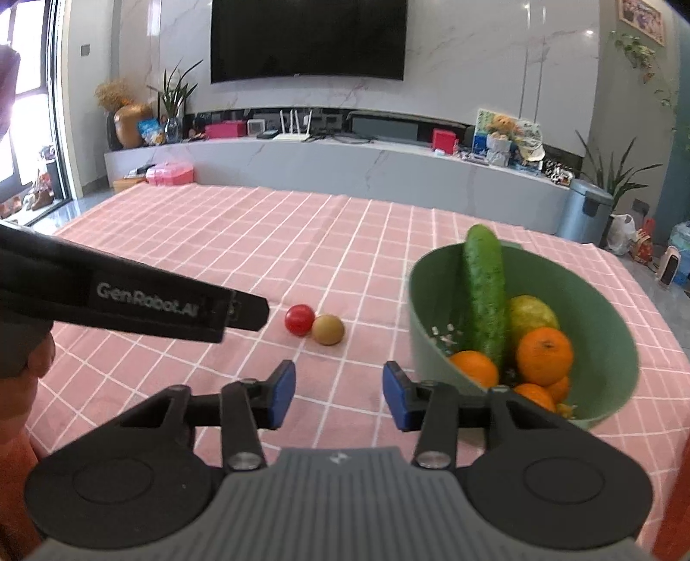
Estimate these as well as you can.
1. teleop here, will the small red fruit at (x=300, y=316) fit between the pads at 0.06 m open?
Yes
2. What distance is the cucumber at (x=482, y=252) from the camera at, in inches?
9.4 in from the camera.
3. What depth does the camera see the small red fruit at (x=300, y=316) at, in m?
Roughly 0.276 m.
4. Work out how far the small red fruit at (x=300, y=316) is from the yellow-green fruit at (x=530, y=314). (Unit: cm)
19.2 cm
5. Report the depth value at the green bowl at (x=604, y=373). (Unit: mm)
The camera is 188 mm from the green bowl at (x=604, y=373).
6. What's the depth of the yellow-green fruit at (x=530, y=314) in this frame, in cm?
Close to 22.4 cm.
